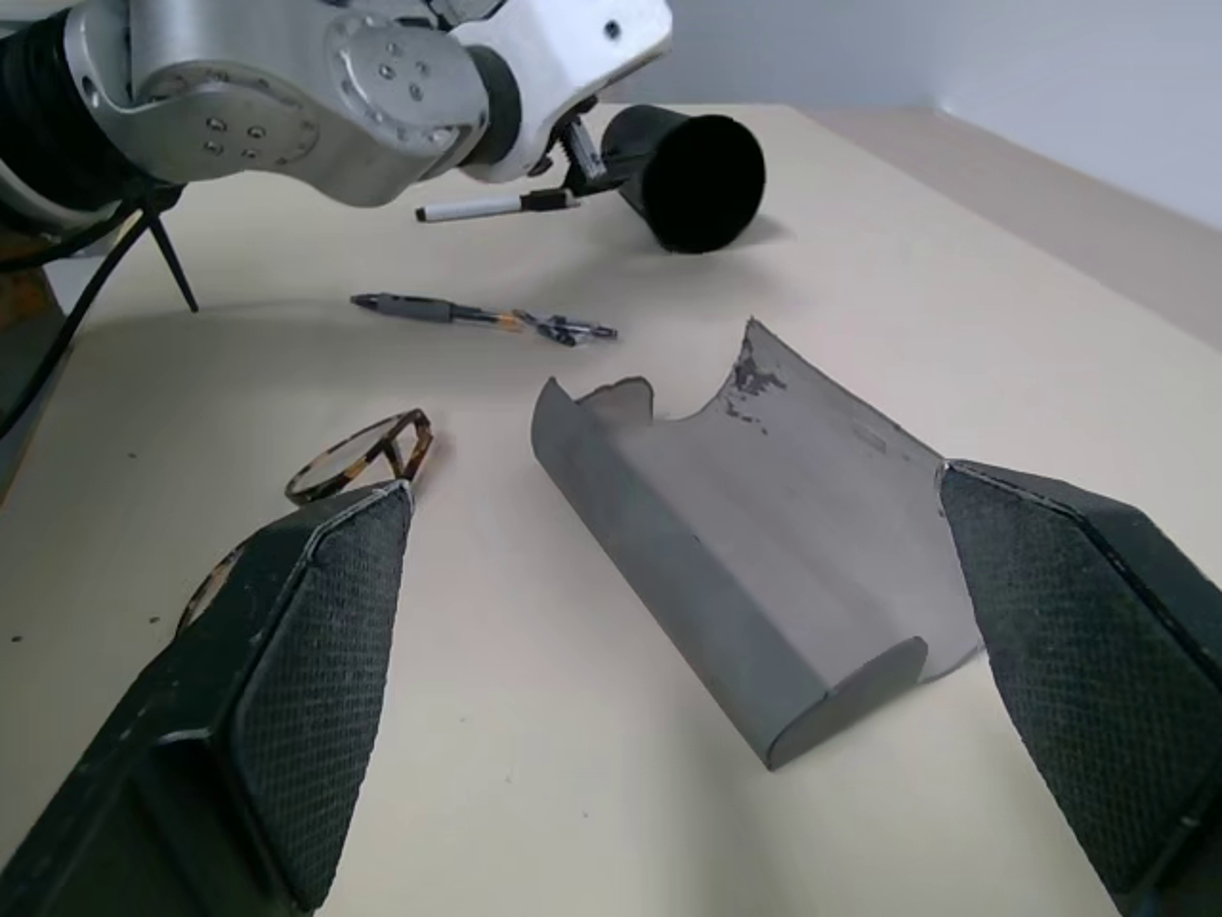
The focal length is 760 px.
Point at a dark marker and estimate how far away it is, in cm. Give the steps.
Pixel: (478, 312)
Edge pixels: (354, 296), (616, 340)
Span in pixels = sqrt((616 - 354)**2 + (340 - 296)**2) = 266 px
Actual span ~ 13.6 cm
Depth = focal length * actual span / span in pixels = 760 * 13.6 / 266 = 38.9 cm
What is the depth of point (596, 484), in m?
0.26
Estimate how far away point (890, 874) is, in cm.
18.3
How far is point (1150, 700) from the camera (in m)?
0.06
